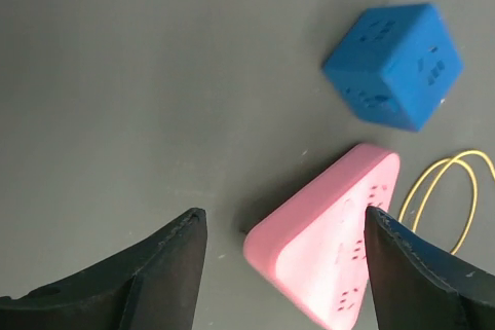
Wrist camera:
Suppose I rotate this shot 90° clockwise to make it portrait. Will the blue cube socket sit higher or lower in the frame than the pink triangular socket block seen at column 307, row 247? lower
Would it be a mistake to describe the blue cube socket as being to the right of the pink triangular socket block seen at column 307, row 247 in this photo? no
